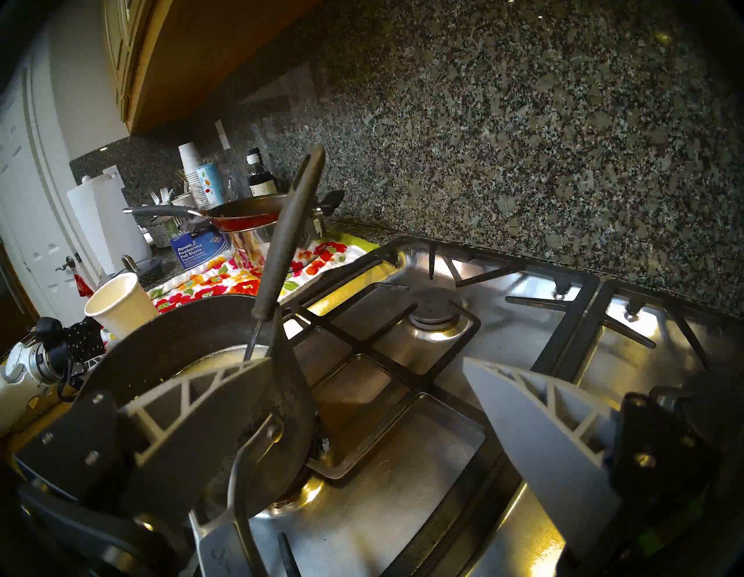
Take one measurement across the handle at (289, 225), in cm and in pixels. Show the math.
Real size ≈ 12.3 cm
Opposite edges: (256, 318), (319, 145)
Size in pixels = √((319 - 256)² + (318 - 145)²) = 184 px
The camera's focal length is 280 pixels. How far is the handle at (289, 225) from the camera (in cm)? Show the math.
Distance = focal length × real size / size in pixels = 280 × 12.3 / 184 = 18.7 cm
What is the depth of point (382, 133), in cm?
49.8
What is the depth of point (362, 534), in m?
0.16
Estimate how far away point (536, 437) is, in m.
0.07
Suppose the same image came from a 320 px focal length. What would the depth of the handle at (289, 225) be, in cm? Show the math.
Distance = focal length × real size / size in pixels = 320 × 12.3 / 184 = 21.4 cm
